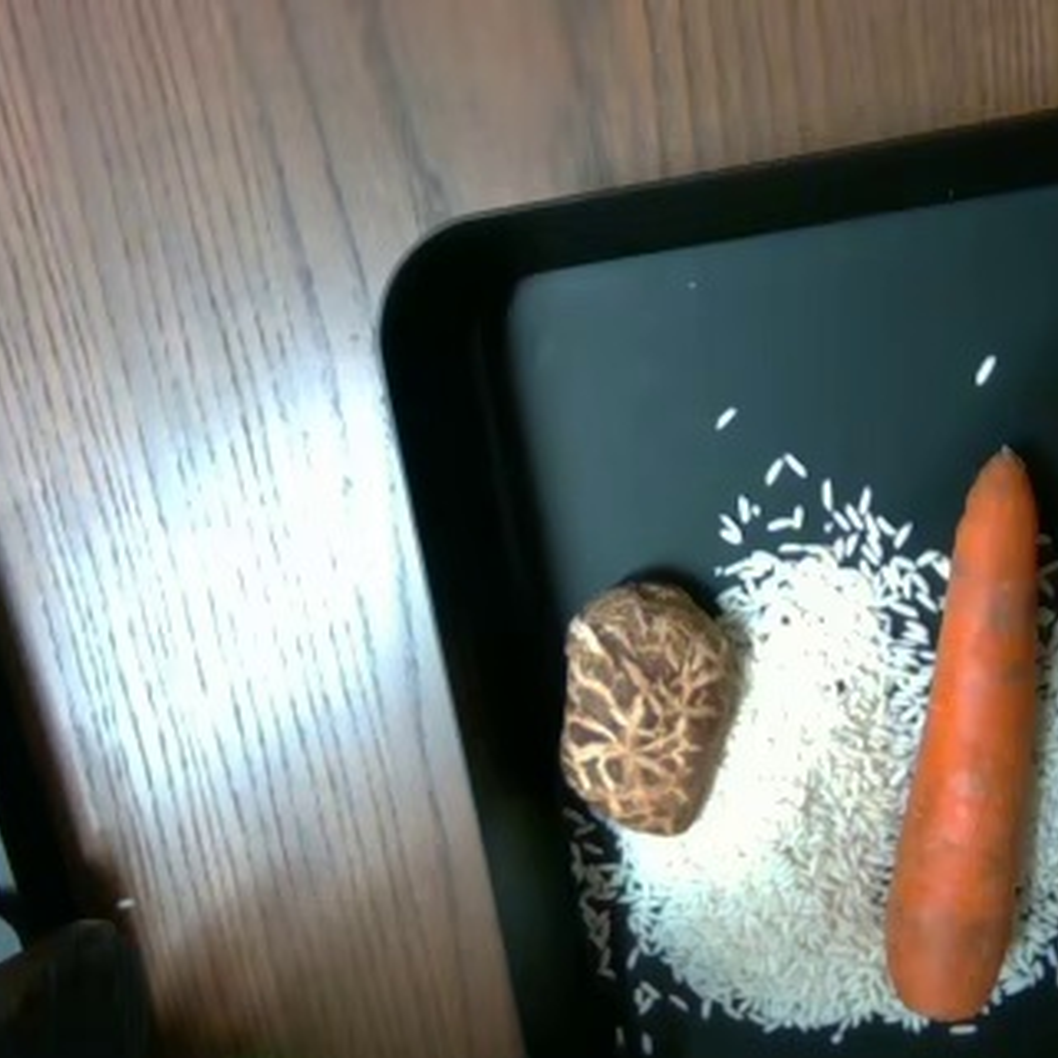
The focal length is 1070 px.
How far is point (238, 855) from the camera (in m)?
0.312
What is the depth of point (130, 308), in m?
0.276
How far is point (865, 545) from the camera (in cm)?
25.8
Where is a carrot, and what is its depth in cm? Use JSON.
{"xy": [957, 852], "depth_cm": 24.9}
